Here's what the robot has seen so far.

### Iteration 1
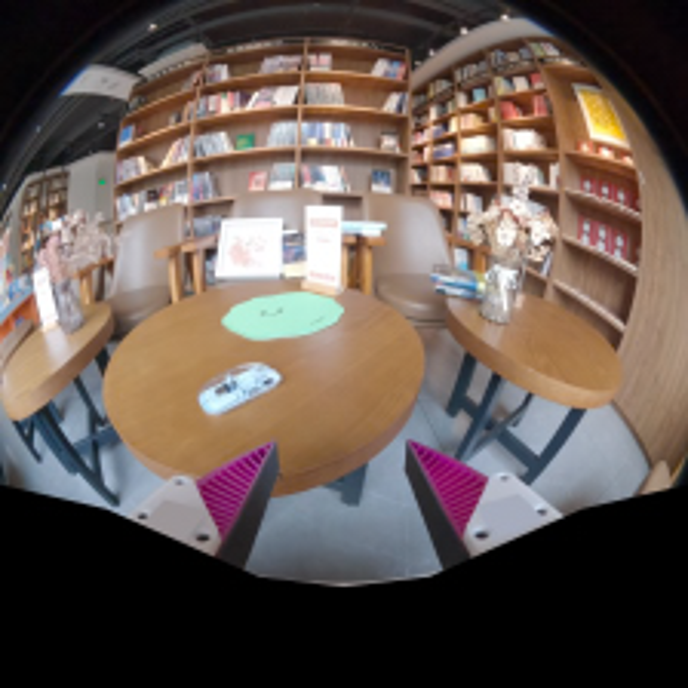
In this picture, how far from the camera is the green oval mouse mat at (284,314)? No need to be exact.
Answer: 54 cm
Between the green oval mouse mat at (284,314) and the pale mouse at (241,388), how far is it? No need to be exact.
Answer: 26 cm
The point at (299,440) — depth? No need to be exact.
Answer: 27 cm

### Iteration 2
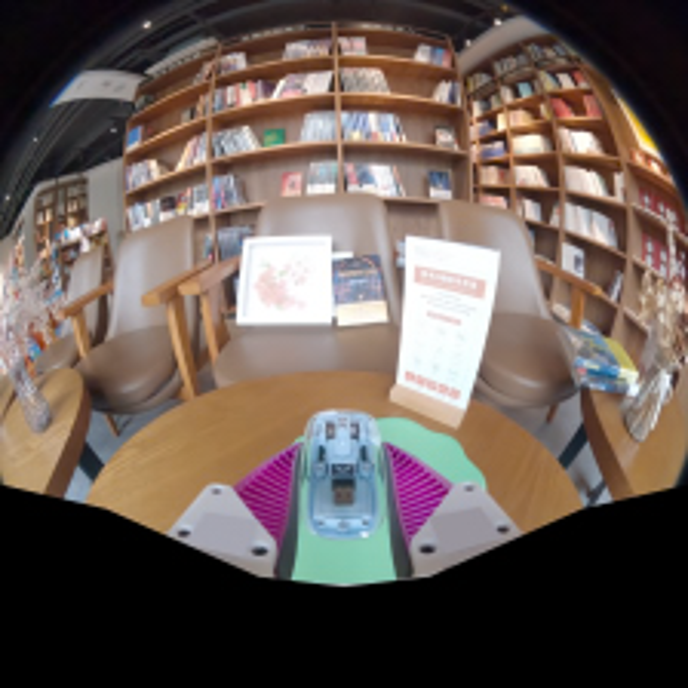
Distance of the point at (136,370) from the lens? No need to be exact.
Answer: 60 cm
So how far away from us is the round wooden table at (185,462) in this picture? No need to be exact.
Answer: 26 cm
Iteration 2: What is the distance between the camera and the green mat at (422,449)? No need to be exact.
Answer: 29 cm
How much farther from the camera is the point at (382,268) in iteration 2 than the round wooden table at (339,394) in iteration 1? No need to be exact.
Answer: 51 cm
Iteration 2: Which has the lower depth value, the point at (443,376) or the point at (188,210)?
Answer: The point at (443,376)
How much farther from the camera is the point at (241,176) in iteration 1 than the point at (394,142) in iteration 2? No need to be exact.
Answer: 56 cm
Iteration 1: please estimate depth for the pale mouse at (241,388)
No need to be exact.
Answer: 31 cm
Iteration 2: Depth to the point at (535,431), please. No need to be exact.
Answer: 89 cm
